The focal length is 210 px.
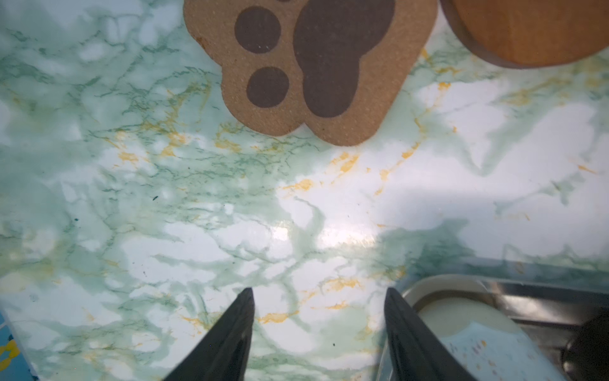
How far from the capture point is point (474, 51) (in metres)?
0.114

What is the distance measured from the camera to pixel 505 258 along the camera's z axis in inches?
6.02

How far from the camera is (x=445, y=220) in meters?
0.146

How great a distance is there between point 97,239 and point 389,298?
0.730ft

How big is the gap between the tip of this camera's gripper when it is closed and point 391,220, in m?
0.079

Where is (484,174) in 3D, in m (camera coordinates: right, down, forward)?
(0.105, -0.001, 0.135)

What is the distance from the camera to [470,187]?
0.453 feet

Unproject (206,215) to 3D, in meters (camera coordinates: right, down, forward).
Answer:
(-0.083, 0.026, 0.157)

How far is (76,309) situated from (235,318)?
239 mm

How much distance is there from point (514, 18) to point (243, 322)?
0.568 ft

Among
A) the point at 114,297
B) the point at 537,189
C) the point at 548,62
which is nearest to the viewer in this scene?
the point at 548,62

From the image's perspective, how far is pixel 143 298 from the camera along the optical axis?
0.615ft

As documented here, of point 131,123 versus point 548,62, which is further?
point 131,123

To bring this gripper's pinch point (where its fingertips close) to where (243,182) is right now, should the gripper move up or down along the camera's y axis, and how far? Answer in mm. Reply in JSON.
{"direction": "up", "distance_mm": 48}

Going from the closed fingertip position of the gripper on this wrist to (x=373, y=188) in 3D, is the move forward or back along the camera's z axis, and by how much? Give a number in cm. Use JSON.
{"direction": "forward", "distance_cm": 4.8}

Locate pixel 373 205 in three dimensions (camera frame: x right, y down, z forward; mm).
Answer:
(38, 18, 146)

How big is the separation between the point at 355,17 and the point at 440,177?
102 mm

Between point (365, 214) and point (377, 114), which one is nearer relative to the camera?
point (377, 114)

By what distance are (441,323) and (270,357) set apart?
0.156 meters

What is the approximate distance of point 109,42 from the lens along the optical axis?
0.125 meters

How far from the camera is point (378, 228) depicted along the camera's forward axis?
15.1 cm

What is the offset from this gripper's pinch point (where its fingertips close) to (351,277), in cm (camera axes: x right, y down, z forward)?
(2.7, 2.2, 7.2)

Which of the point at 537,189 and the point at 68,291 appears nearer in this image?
the point at 537,189

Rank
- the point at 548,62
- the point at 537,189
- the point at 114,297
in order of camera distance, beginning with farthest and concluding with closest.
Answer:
1. the point at 114,297
2. the point at 537,189
3. the point at 548,62

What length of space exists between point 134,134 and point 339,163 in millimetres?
137

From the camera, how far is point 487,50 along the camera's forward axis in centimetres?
10.9

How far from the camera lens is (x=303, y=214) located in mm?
152
